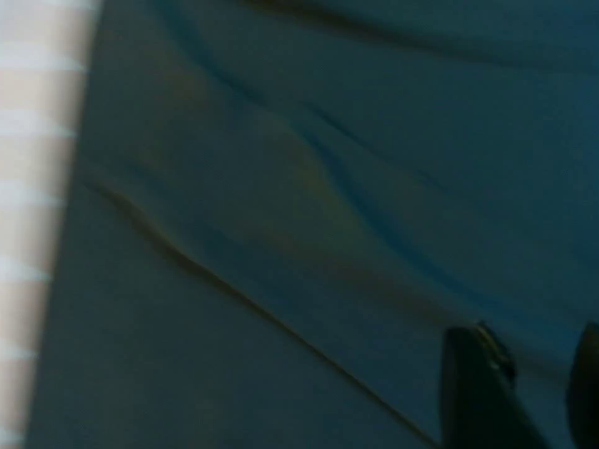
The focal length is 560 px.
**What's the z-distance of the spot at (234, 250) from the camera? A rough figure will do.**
12 in

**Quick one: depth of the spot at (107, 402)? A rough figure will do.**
11 in

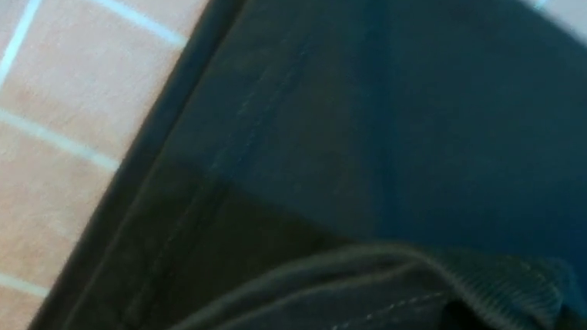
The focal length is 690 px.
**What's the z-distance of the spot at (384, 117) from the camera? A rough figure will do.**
9 in

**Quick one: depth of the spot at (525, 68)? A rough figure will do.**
10 in

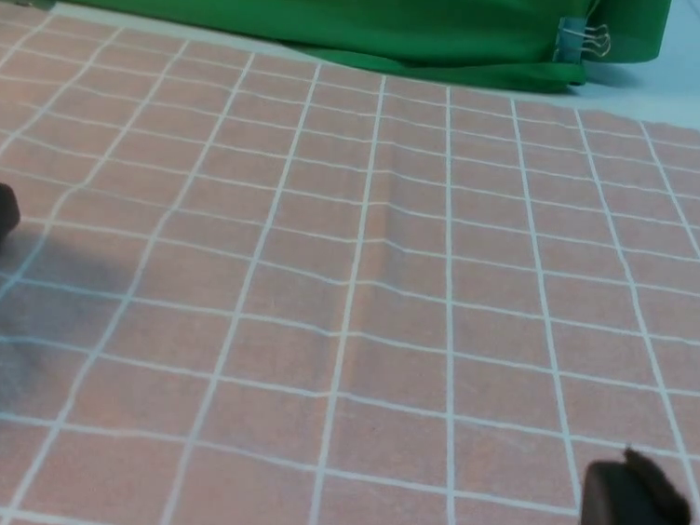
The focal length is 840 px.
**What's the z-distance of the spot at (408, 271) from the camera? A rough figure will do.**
16 in

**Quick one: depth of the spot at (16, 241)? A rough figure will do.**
16 in

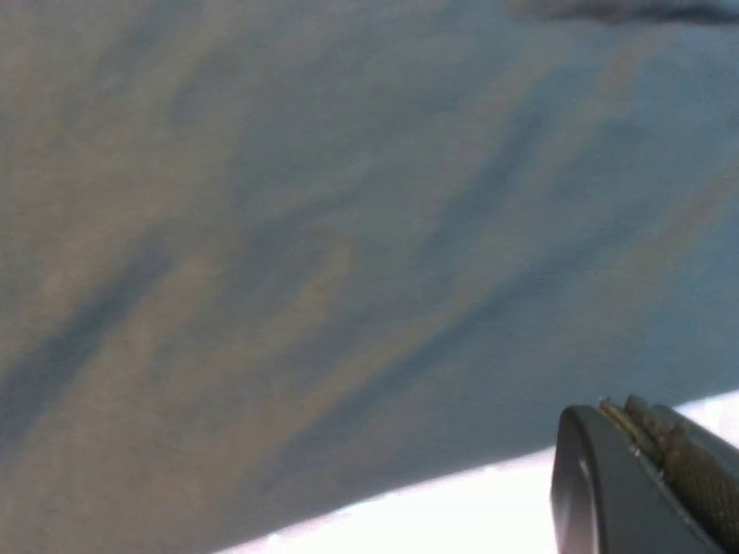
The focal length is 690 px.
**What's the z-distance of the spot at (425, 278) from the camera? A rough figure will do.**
11 in

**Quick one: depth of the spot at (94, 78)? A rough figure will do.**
9 in

